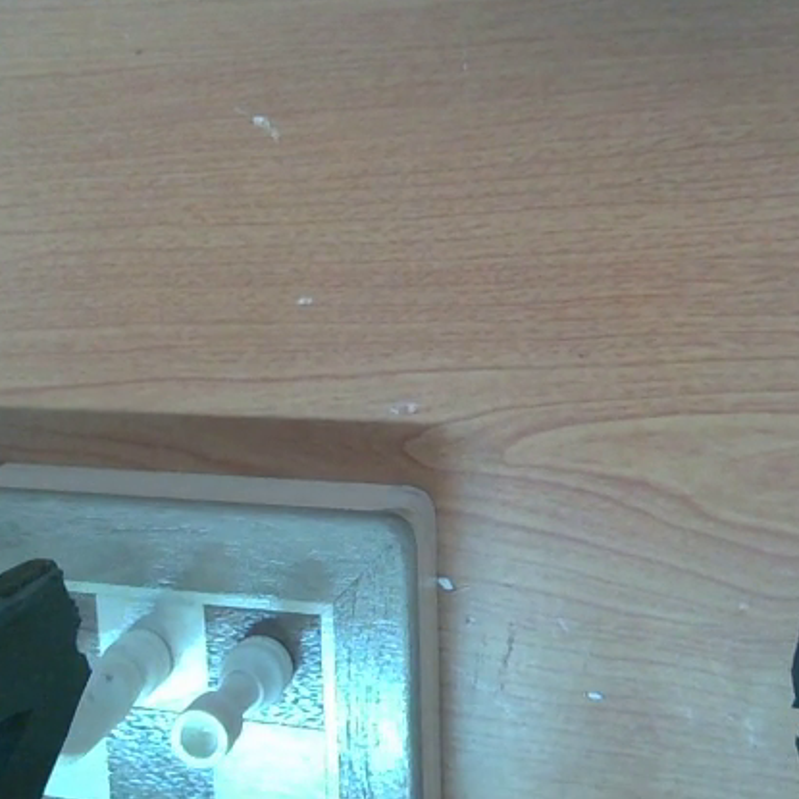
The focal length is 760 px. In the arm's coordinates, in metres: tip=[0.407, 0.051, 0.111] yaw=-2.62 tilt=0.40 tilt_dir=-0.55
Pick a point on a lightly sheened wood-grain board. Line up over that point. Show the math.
Lightly sheened wood-grain board: at (607, 218)
Where the gripper would land: (521, 446)
Error right in the image: about 0.020 m
Error up in the image: about 0.057 m
Image right, in the arm's axes = (cos(yaw), sin(yaw)) = (cos(-2.62), sin(-2.62)) = (-0.867, -0.498)
Image up, in the arm's axes = (-sin(yaw), cos(yaw)) = (0.498, -0.867)
Move = error right * image right + error up * image up = 0.020 * (-0.867, -0.498) + 0.057 * (0.498, -0.867) = (0.011, -0.059) m
Goal = tip + move = (0.407, 0.051) + (0.011, -0.059) = (0.418, -0.008) m
Distance to move = sqrt(0.011^2 + (-0.059)^2) = 0.060 m
Lined up already (within 0.02 m)? 0.060 >= 0.02, so no
